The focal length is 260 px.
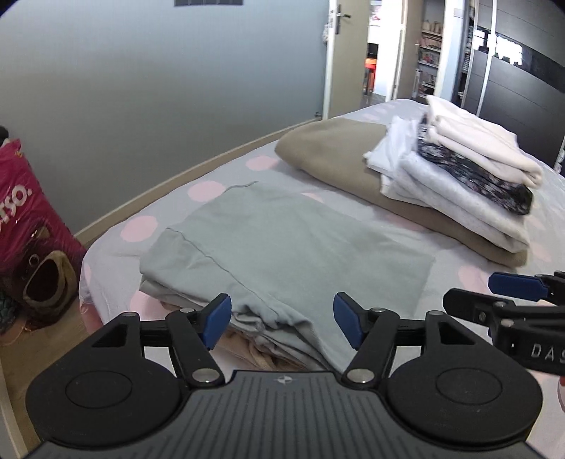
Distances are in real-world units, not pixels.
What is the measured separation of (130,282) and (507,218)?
566mm

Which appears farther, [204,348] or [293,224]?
[293,224]

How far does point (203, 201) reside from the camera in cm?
46.4

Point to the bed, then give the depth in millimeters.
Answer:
(459,279), 329 millimeters

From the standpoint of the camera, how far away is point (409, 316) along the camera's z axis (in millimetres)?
232

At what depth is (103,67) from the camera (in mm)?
721

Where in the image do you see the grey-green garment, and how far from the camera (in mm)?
[283,247], 286 mm

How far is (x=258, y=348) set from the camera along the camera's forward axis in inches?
8.50

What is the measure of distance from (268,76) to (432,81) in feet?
10.369

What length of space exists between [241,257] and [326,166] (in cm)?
28.9

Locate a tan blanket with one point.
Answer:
[335,148]

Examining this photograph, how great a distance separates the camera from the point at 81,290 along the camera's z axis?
380 millimetres

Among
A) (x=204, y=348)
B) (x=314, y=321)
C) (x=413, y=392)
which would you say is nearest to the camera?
(x=413, y=392)

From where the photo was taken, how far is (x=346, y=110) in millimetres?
2027

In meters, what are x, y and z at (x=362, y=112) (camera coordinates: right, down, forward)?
(0.310, -0.489, 0.930)

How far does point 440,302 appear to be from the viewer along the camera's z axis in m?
0.302

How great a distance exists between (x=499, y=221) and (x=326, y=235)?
0.271m

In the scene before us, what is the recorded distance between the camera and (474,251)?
14.50 inches

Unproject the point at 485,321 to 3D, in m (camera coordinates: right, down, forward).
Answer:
(0.120, 0.051, 0.116)

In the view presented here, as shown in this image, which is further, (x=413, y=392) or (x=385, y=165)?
(x=385, y=165)
